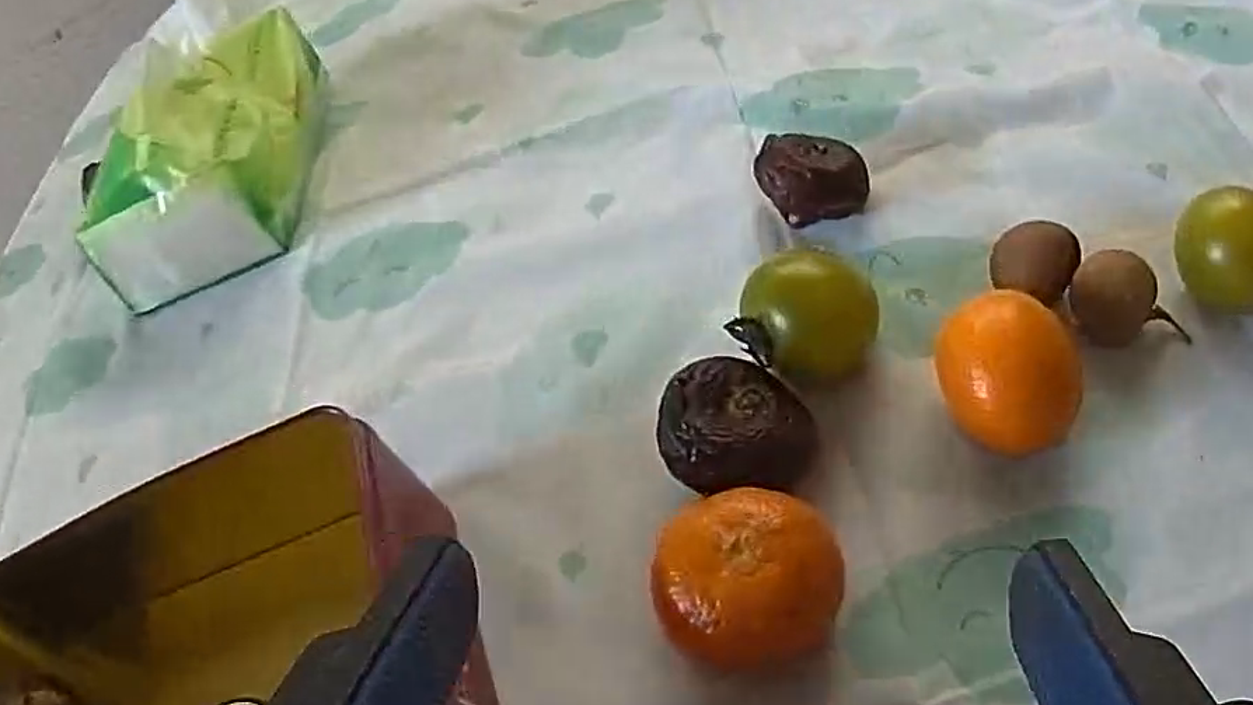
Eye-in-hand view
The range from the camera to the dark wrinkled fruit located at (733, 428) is 0.202 m.
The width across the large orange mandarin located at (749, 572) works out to 0.042 m.
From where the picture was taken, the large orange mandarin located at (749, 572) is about 0.172 m away.
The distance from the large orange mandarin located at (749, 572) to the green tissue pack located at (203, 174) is 0.268 m.
